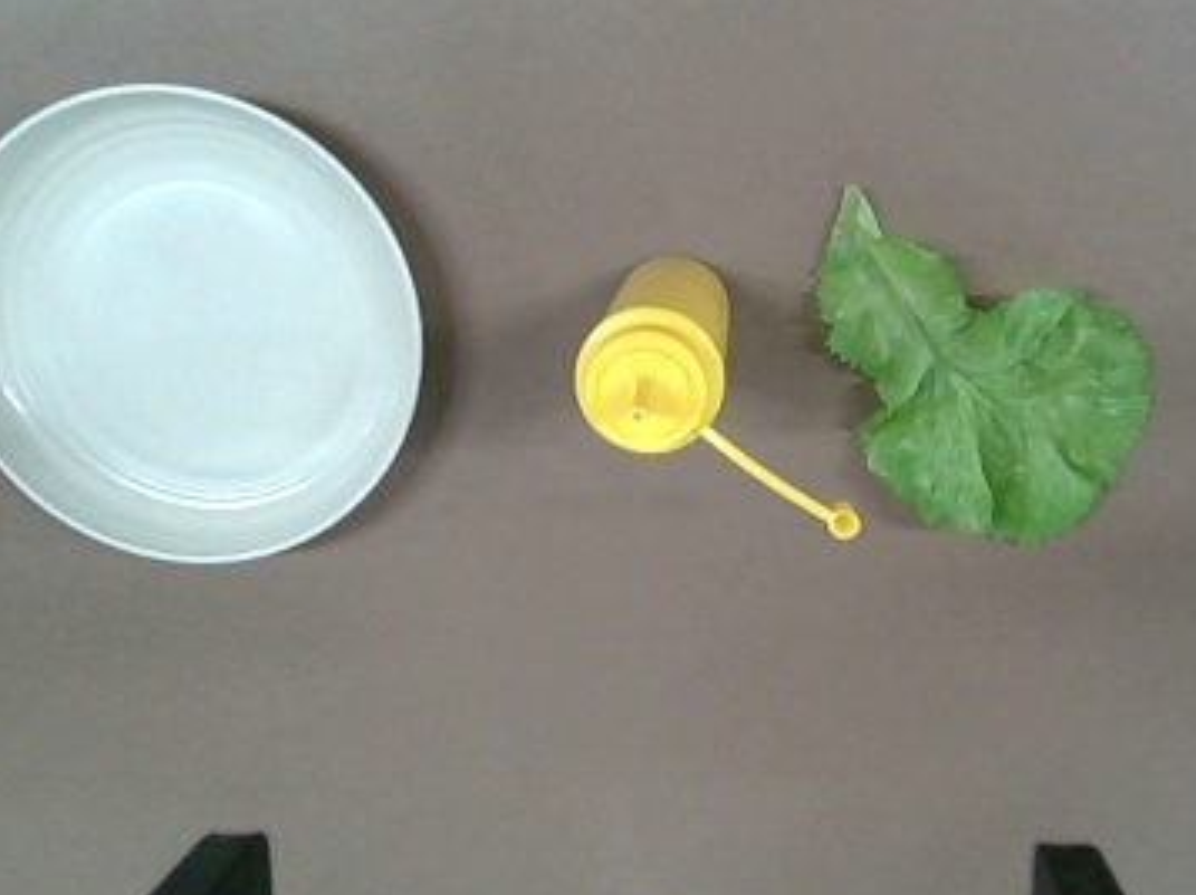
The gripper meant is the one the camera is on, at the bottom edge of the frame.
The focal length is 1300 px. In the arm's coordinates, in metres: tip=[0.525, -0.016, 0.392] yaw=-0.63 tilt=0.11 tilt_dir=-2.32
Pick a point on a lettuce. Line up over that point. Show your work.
Lettuce: pixel (986, 380)
Where the gripper would land: (715, 414)
Error right in the image ~ 0.108 m
Error up in the image ~ -0.017 m, ignoring height (the point only appears above the landing spot because of the viewpoint)
Image right, in the arm's axes = (cos(yaw), sin(yaw)) = (cos(-0.63), sin(-0.63)) = (0.808, -0.589)
Image up, in the arm's axes = (-sin(yaw), cos(yaw)) = (0.589, 0.808)
Move = error right * image right + error up * image up = 0.108 * (0.808, -0.589) + (-0.017) * (0.589, 0.808) = (0.077, -0.077) m
Goal = tip + move = (0.525, -0.016) + (0.077, -0.077) = (0.602, -0.093) m
Length of the move = sqrt(0.077**2 + (-0.077)**2) = 0.109 m
Lined up before moving (within 0.02 m)? 0.109 >= 0.02, so no
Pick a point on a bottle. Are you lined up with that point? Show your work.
Bottle: pixel (654, 360)
Where the gripper would land: (715, 414)
Error right in the image ~ -0.018 m
Error up in the image ~ 0.020 m
Image right, in the arm's axes = (cos(yaw), sin(yaw)) = (cos(-0.63), sin(-0.63)) = (0.808, -0.589)
Image up, in the arm's axes = (-sin(yaw), cos(yaw)) = (0.589, 0.808)
Move = error right * image right + error up * image up = -0.018 * (0.808, -0.589) + 0.020 * (0.589, 0.808) = (-0.003, 0.027) m
Goal = tip + move = (0.525, -0.016) + (-0.003, 0.027) = (0.522, 0.011) m
Length of the move = sqrt((-0.003)**2 + 0.027**2) = 0.027 m
Lined up (within 0.02 m)? 0.027 >= 0.02, so no
